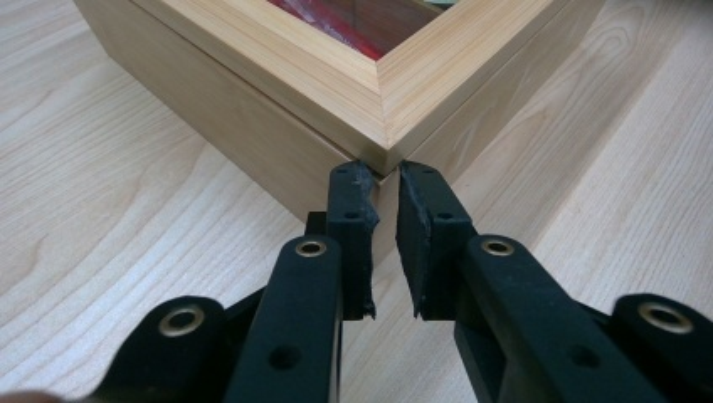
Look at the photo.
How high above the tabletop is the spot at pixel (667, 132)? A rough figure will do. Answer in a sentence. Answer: Measured up from the tabletop, the spot at pixel (667, 132) is at 0 mm.
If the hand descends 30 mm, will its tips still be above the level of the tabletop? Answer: Yes
